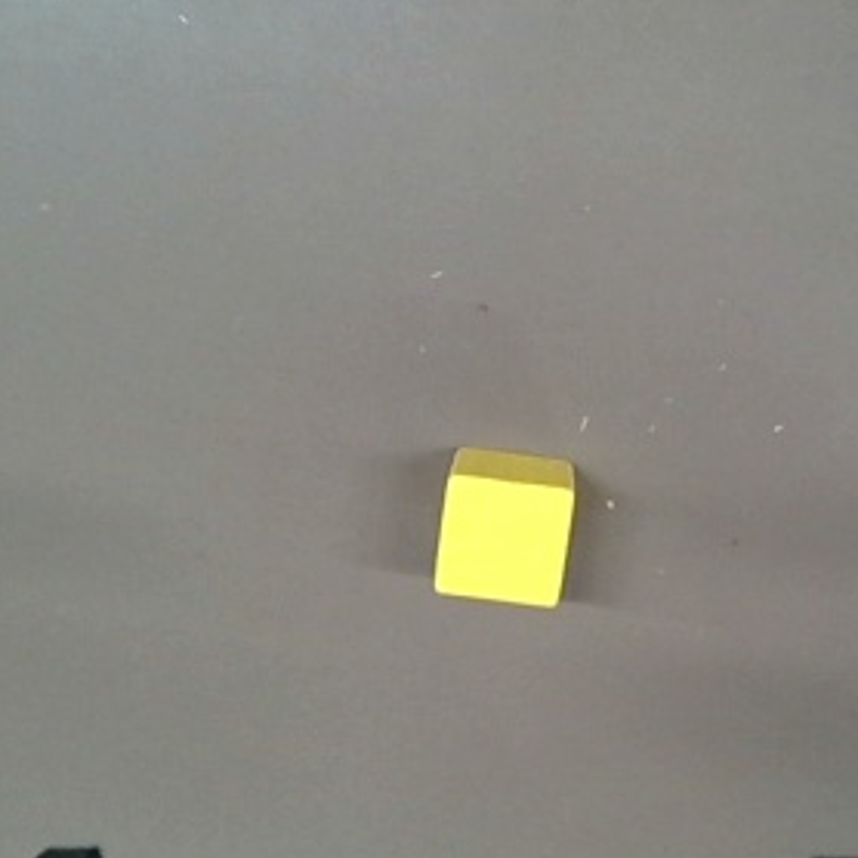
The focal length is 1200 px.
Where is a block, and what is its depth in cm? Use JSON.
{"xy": [510, 501], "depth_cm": 46.6}
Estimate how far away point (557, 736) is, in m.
0.540
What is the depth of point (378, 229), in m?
0.488
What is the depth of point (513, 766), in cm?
54.3
